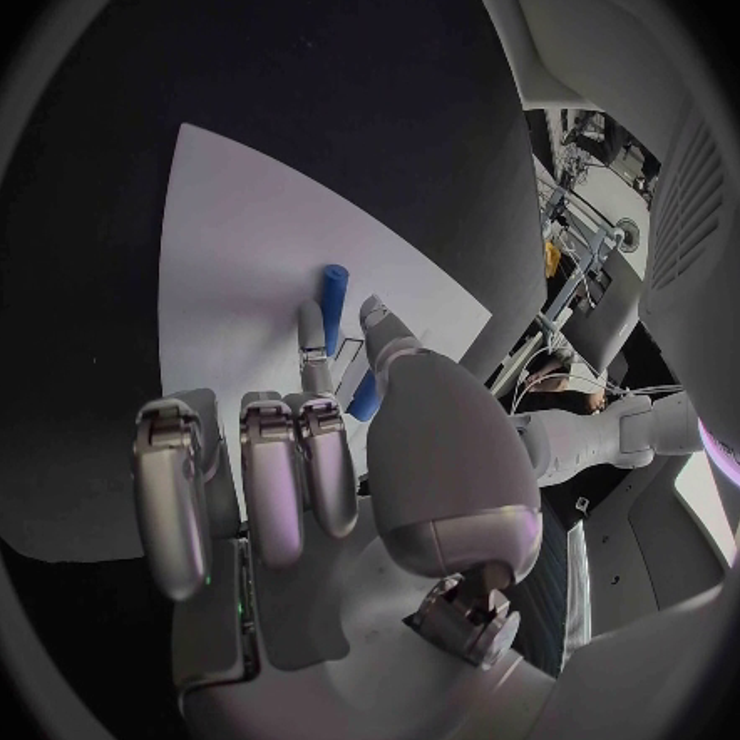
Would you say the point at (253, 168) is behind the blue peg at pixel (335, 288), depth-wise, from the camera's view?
No
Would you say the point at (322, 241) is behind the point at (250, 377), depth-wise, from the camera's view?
No
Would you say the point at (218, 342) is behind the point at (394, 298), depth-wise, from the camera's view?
No
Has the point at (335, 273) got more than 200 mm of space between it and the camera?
No
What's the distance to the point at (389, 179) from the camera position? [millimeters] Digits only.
114
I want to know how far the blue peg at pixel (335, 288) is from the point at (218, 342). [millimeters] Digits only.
73
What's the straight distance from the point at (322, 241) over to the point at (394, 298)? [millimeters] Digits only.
78
